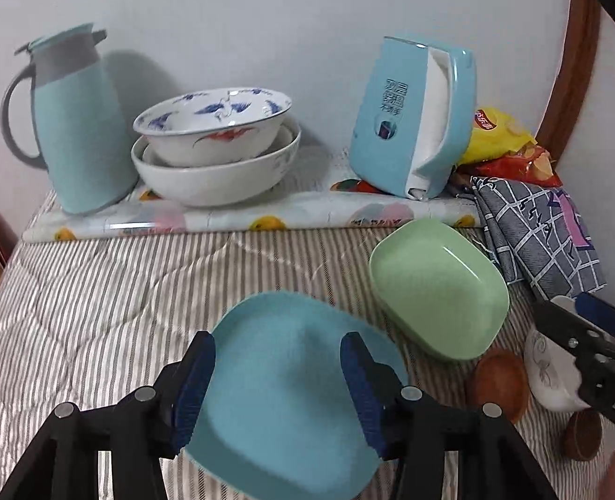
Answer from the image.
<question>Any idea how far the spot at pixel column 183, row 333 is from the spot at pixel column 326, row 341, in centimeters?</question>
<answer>My estimate is 11.9 cm.</answer>
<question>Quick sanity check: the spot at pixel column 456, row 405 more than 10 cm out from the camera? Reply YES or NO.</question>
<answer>YES</answer>
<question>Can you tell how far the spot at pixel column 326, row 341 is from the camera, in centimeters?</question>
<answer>Maybe 20.1 cm.</answer>
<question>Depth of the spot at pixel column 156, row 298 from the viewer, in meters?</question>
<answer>Maybe 0.236 m.</answer>
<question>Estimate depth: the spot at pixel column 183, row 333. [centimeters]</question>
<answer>About 21.9 cm from the camera.</answer>
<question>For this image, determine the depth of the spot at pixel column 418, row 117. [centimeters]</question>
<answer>It's roughly 28.0 cm from the lens.</answer>
